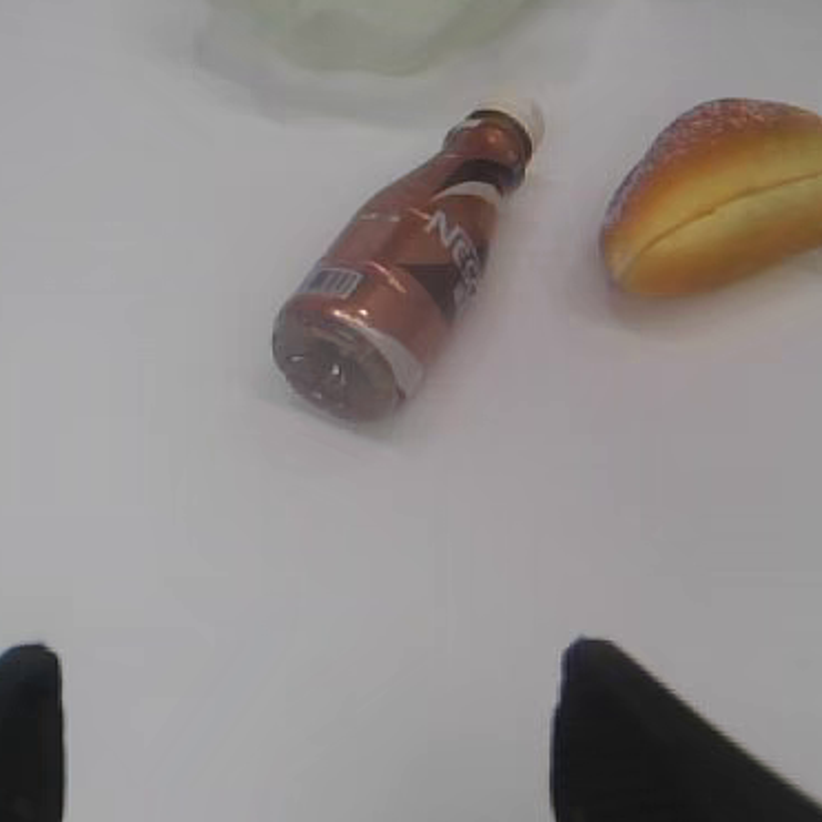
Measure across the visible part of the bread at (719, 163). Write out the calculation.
Physical size ≈ 6.7 cm
Endpoints: (696, 107), (763, 266)
Size in the image = sqrt((763 - 696)^2 + (266 - 107)^2) = 173 px
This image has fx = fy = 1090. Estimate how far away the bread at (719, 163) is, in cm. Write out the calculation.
Depth = focal length * physical size / size in the image = 1090 * 6.7 / 173 = 42.2 cm
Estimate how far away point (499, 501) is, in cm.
39.8
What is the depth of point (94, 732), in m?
0.363
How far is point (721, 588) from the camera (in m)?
0.370
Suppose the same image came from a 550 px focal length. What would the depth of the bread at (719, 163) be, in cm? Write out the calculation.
Depth = focal length * physical size / size in the image = 550 * 6.7 / 173 = 21.3 cm
